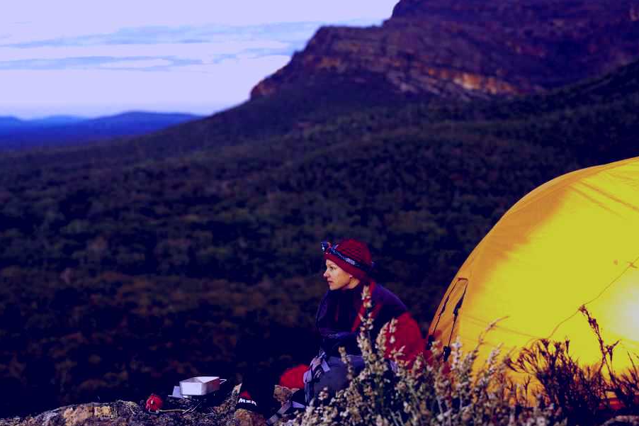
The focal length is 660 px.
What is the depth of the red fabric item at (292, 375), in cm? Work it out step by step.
Opposite edges: (278, 385), (308, 365)
Actual size ≈ 33.1 cm
Size in pixels = sqrt((308 - 278)^2 + (385 - 365)^2) = 36 px
Depth = focal length * actual size / size in pixels = 660 * 33.1 / 36 = 606.8 cm
